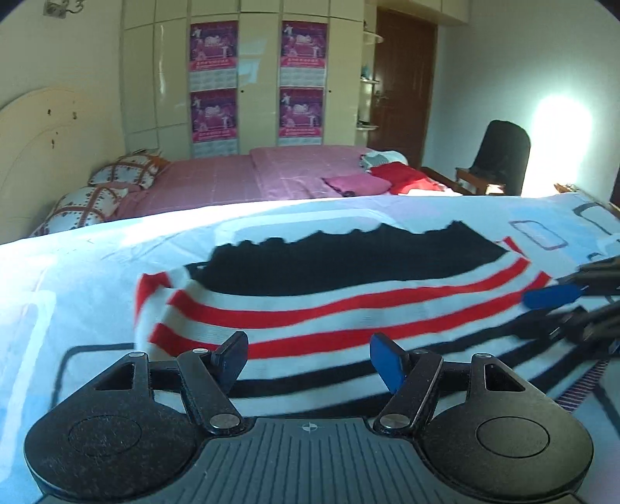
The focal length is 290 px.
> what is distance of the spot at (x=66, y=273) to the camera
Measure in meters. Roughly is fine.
0.27 m
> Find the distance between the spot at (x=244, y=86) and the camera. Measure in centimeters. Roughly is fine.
199 cm
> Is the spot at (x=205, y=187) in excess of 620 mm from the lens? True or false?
True
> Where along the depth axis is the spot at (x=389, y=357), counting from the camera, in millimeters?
108 mm
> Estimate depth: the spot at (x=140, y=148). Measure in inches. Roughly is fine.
78 in
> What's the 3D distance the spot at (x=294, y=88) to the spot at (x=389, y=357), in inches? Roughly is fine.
100 in
